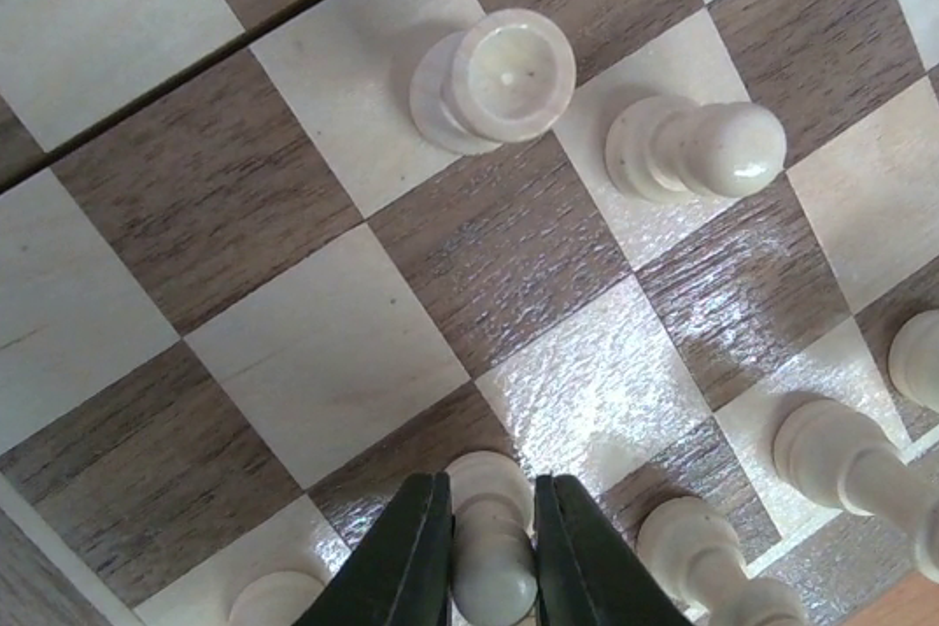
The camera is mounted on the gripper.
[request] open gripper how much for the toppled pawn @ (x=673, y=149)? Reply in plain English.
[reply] Width-wise, the toppled pawn @ (x=673, y=149) comes in at 12 mm.
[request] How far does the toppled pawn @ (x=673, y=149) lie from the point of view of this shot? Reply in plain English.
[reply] The camera is separated from the toppled pawn @ (x=673, y=149) by 89 mm.
